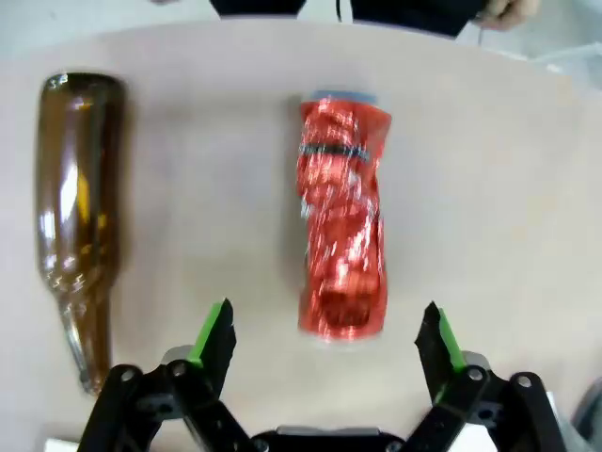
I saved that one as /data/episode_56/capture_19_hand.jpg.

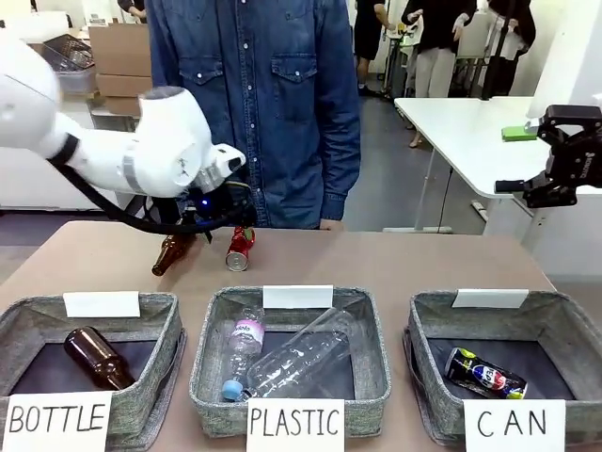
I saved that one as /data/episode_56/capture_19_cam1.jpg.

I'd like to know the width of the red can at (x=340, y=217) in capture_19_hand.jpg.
1.6 inches
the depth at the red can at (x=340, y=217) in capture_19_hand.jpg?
6.7 inches
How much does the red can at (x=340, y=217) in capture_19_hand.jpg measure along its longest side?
4.8 inches
